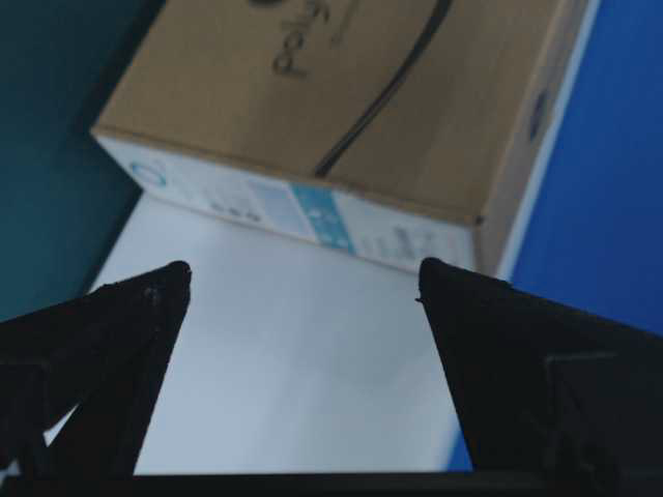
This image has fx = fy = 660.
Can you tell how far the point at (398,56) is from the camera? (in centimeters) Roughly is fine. 29
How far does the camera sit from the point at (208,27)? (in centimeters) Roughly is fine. 33
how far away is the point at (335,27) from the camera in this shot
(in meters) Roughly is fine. 0.31
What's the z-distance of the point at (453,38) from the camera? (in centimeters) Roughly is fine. 29
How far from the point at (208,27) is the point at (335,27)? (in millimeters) 67
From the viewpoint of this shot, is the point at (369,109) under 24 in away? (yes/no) Yes
